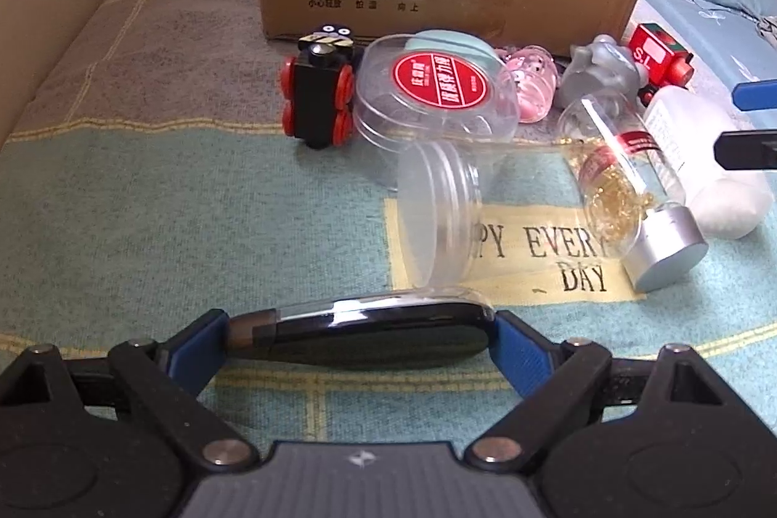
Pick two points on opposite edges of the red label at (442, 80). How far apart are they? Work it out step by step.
Actual size ≈ 4.5 cm
Endpoints: (394, 64), (487, 96)
Size in pixels = sqrt((487 - 394)^2 + (96 - 64)^2) = 98 px
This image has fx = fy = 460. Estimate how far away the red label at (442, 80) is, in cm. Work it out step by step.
Depth = focal length * actual size / size in pixels = 460 * 4.5 / 98 = 21.1 cm
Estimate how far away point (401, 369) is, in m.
0.154
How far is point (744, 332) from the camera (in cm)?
17.0
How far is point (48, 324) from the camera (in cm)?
14.9
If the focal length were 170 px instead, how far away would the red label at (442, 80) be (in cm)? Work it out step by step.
Depth = focal length * actual size / size in pixels = 170 * 4.5 / 98 = 7.8 cm
